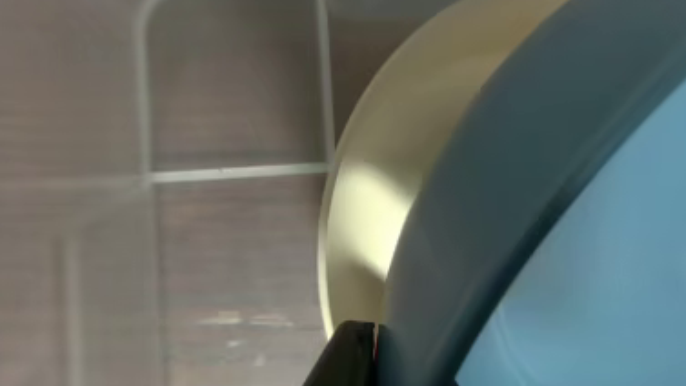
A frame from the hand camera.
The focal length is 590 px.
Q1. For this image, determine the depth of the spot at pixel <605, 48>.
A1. 3 in

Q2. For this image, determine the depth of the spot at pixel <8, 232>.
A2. 8 in

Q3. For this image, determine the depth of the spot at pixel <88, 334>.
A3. 9 in

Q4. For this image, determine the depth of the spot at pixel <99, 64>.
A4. 9 in

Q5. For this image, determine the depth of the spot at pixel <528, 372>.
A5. 5 in

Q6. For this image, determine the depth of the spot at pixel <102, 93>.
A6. 9 in

